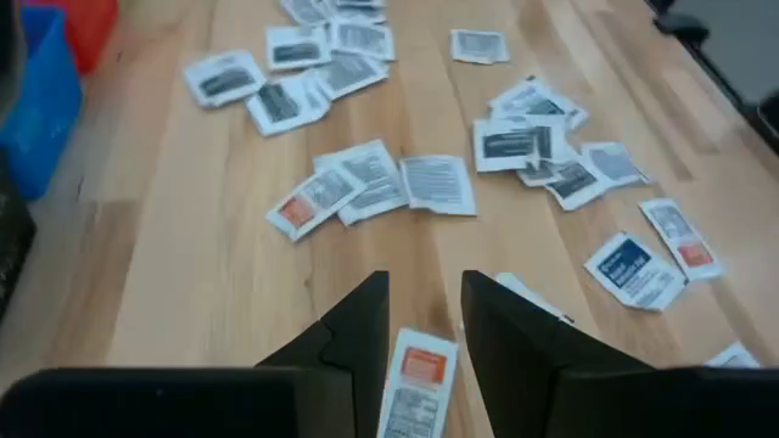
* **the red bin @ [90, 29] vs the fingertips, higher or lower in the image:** higher
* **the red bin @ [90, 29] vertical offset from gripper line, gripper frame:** 89 mm up
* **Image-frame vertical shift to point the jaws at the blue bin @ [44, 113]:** up
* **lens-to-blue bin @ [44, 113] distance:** 220 mm
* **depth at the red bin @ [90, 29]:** 275 mm
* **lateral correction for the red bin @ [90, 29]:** 224 mm to the left
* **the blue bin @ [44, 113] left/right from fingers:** 207 mm to the left
